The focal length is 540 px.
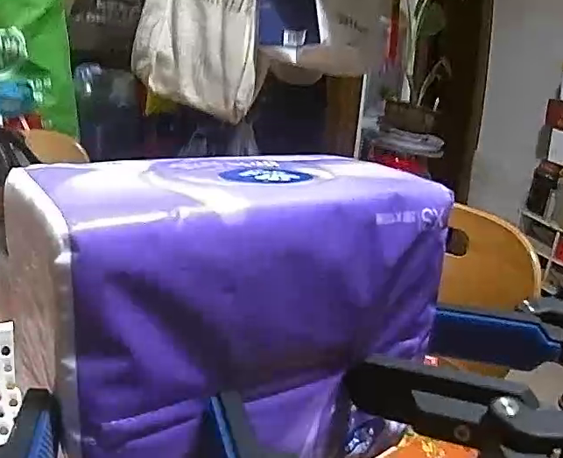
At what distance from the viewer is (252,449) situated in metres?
0.096

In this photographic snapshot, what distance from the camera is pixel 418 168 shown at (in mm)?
2300

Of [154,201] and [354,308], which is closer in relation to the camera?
[154,201]

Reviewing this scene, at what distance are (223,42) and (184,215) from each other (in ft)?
2.765

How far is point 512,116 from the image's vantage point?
10.011ft

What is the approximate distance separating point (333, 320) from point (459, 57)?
3.111 meters

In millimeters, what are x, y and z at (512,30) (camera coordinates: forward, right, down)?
(2948, 1488, -1193)

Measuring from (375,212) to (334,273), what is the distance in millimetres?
19

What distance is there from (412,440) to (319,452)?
366 millimetres

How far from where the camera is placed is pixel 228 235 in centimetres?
10.9

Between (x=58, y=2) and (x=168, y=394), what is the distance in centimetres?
116.0

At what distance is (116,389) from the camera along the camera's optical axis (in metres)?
0.100

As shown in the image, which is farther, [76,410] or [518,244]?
[518,244]

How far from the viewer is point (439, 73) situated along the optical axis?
7.688 feet

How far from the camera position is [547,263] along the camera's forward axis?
270.3 cm

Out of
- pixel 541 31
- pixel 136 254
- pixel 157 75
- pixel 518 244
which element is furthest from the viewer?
pixel 541 31

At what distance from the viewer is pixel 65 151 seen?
102.8 cm

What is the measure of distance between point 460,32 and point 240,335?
306.7 centimetres

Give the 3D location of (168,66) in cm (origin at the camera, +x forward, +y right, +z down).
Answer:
(90.0, -18.7, -28.7)

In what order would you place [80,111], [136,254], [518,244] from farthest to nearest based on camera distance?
[80,111] → [518,244] → [136,254]

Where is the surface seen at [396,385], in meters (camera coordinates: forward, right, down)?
(0.141, 0.033, 0.041)

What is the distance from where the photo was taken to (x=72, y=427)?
0.099 metres

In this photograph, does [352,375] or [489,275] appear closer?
[352,375]
